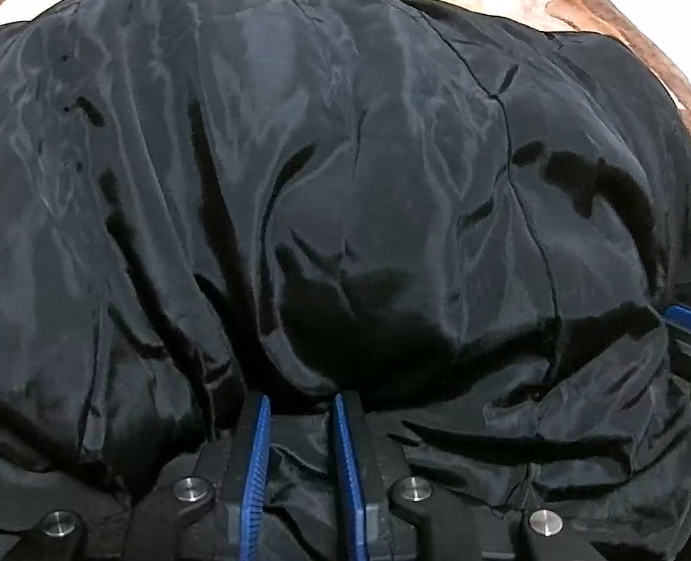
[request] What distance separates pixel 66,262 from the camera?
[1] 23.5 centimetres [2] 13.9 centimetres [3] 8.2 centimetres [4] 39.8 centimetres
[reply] 3
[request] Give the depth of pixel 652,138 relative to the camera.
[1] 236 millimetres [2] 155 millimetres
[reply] 2
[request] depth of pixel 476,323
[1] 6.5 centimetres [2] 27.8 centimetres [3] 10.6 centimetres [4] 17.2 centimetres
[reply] 3
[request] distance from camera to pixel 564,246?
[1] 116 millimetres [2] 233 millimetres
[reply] 1
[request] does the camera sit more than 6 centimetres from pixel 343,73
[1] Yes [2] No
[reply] 1
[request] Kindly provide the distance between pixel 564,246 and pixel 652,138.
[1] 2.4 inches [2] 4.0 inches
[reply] 2
